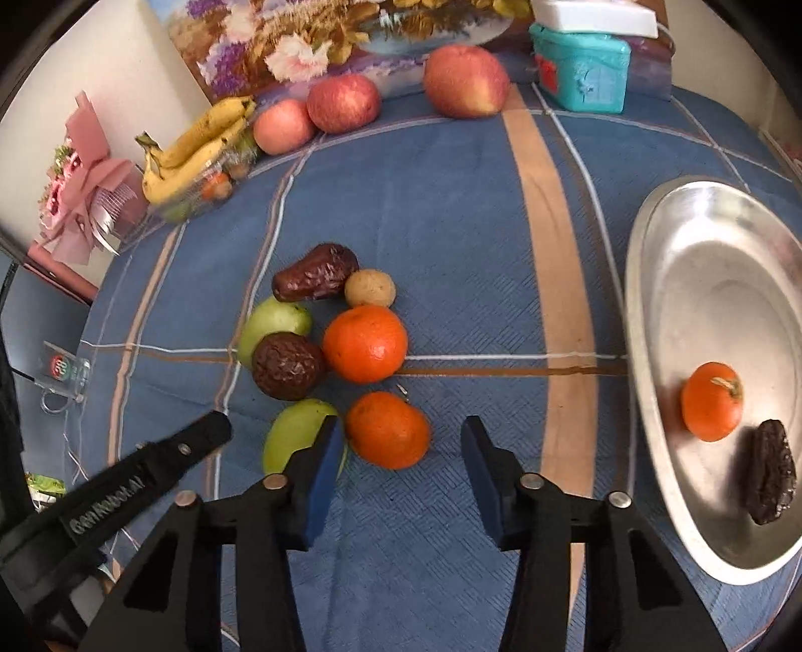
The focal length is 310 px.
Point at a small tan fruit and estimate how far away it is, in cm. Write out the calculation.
Pixel: (370, 289)
Opposite edges: (344, 288), (396, 287)
Size in the image = √((396 − 344)² + (288 − 287)²) = 52 px
Actual size ≈ 2.7 cm
Distance = focal length × actual size ÷ size in the image = 310 × 2.7 ÷ 52 = 16.1 cm
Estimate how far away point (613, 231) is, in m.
0.137
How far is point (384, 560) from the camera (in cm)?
12.1
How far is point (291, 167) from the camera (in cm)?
26.4
